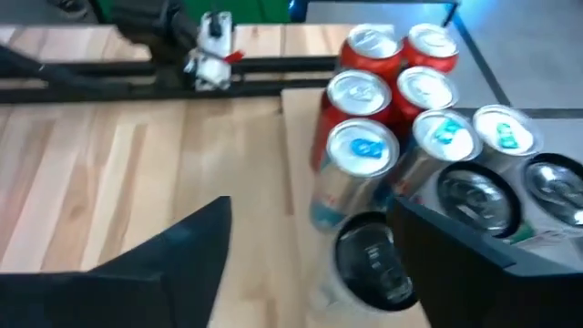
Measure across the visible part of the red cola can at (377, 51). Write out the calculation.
Actual size ≈ 6.2 cm
Edges: (344, 42), (402, 58)
Size in pixels = √((402 − 344)² + (58 − 42)²) = 60 px
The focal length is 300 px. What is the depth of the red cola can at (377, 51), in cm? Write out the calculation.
Depth = focal length × actual size / size in pixels = 300 × 6.2 / 60 = 31.0 cm
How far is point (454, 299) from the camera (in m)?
0.07
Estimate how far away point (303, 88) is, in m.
0.48
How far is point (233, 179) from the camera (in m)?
0.40
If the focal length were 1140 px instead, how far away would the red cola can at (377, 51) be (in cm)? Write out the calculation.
Depth = focal length × actual size / size in pixels = 1140 × 6.2 / 60 = 117.8 cm
